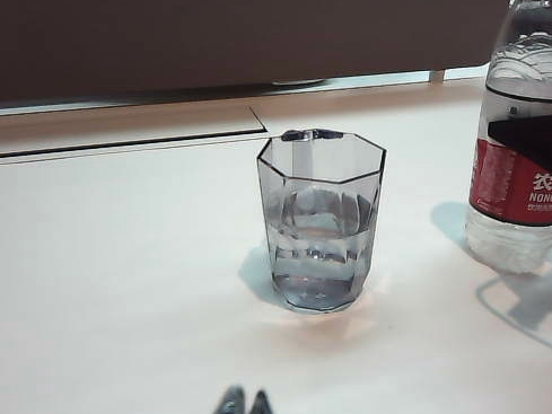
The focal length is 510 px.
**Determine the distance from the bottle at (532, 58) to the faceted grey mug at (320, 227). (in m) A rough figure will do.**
0.17

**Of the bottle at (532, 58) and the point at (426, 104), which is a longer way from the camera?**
point at (426, 104)

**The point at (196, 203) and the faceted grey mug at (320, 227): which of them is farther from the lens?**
point at (196, 203)

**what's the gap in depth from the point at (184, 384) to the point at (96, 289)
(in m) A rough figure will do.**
0.07

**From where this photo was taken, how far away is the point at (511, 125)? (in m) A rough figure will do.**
0.33

